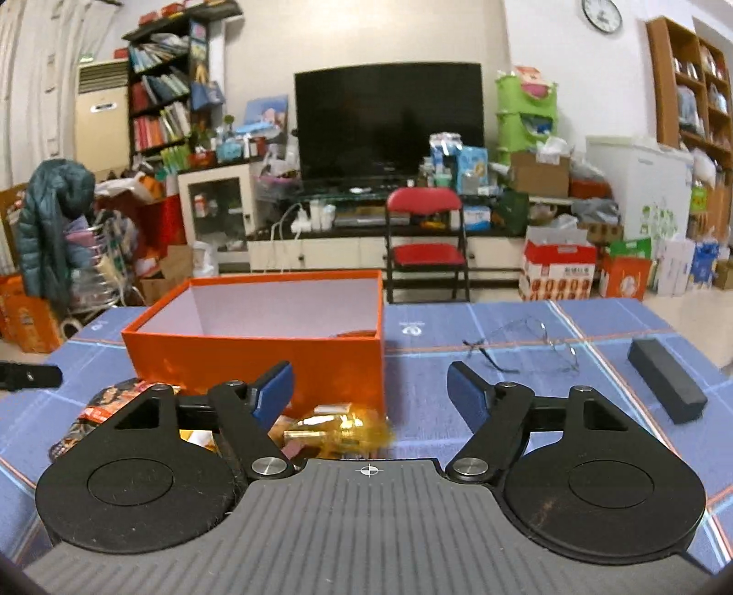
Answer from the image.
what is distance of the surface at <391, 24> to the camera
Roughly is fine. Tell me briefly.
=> Along the camera's viewing axis, the surface at <391, 24> is 168 cm out.
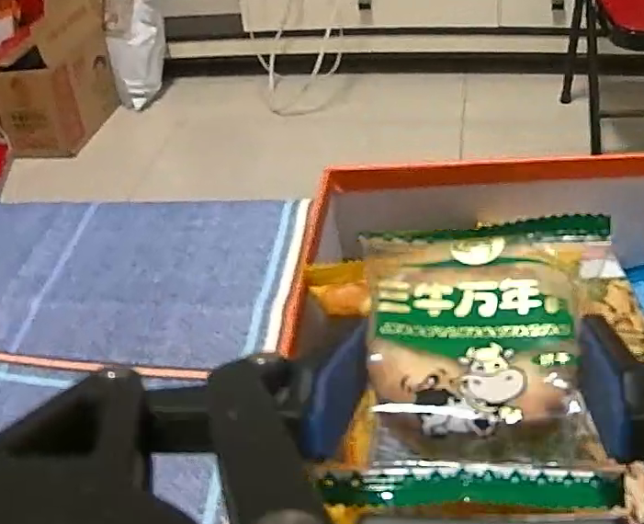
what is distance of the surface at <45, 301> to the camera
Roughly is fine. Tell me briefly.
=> Along the camera's viewing axis, the surface at <45, 301> is 40 cm out.
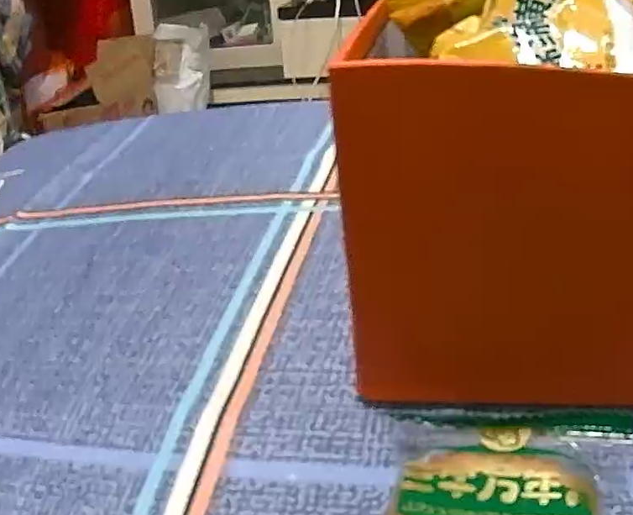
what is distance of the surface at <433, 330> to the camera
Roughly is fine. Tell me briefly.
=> Along the camera's viewing axis, the surface at <433, 330> is 16 cm out.
